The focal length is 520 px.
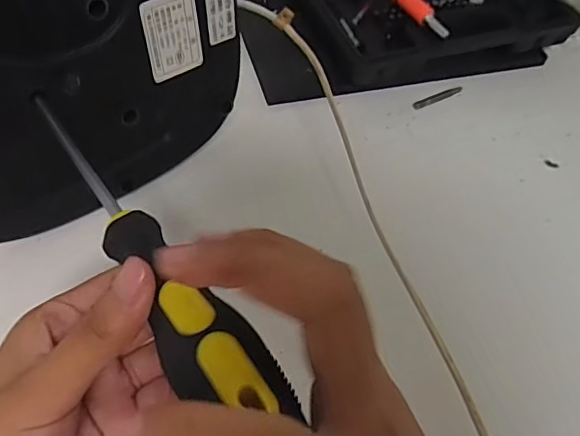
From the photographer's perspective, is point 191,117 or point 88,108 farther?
point 191,117

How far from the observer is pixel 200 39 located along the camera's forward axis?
0.31m

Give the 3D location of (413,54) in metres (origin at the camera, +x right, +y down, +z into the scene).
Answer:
(0.095, -0.129, 0.411)

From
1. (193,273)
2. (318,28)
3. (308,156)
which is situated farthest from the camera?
(318,28)

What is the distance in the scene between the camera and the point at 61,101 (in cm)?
26.7

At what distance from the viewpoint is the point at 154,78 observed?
30.1 cm

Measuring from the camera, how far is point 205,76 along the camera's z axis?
32.6cm

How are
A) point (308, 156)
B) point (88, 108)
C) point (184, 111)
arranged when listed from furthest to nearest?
1. point (308, 156)
2. point (184, 111)
3. point (88, 108)

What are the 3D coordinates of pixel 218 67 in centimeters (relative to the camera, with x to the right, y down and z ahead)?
(-4.7, -9.8, 32.9)

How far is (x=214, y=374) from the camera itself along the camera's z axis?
0.15 m

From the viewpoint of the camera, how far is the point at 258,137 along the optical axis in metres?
0.39

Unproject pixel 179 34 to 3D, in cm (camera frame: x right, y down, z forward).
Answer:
(-6.5, -10.9, 29.5)

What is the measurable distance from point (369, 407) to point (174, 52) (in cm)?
23.0

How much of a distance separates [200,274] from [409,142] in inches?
11.91

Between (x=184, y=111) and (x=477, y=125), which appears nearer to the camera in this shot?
(x=184, y=111)

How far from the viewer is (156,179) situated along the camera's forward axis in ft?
1.14

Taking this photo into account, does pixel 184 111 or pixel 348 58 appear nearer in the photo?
pixel 184 111

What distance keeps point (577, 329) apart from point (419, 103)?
19.4cm

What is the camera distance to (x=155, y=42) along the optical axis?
287 mm

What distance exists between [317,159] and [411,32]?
133 millimetres

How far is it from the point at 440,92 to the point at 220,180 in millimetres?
199

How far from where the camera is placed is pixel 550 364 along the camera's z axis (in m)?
0.39

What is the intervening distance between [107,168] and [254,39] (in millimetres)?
212
